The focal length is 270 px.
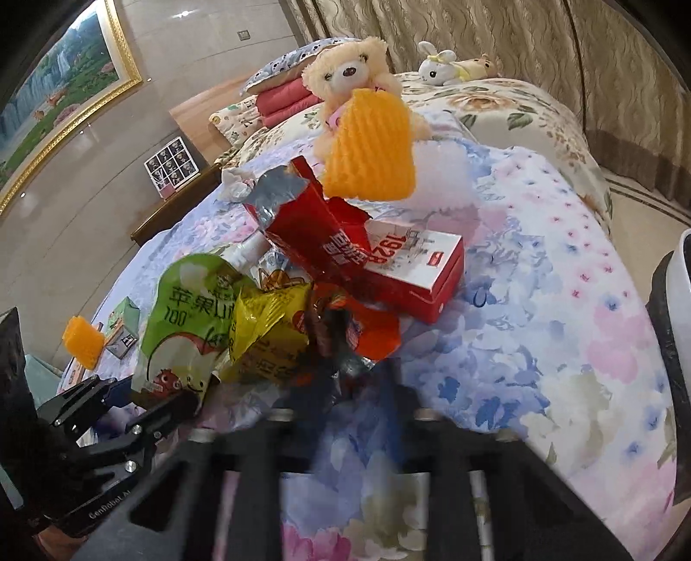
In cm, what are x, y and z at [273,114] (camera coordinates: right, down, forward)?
(-36.3, -84.4, 98.6)

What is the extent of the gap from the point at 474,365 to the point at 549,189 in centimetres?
21.1

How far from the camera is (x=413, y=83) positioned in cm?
74.5

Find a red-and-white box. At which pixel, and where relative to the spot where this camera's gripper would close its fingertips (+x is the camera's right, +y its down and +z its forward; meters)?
(410, 263), offset (0.033, -0.055, 0.020)

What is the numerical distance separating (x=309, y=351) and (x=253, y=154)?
3.724 ft

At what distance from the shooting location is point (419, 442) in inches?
2.80

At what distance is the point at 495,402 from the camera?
0.108m

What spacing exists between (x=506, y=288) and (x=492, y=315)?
0.024 m

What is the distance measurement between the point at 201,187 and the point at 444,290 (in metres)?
1.237

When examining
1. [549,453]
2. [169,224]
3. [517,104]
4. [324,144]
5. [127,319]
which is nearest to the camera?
[549,453]

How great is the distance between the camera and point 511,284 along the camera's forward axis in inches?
5.79

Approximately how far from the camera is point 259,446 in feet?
0.216

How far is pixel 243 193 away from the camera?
0.408m

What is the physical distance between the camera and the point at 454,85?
1.948 ft

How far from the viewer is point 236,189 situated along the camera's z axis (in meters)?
0.410

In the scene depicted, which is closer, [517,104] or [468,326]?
[468,326]

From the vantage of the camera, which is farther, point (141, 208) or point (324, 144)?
point (141, 208)

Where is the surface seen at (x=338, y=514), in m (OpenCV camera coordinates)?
(-0.006, 0.102, 0.093)
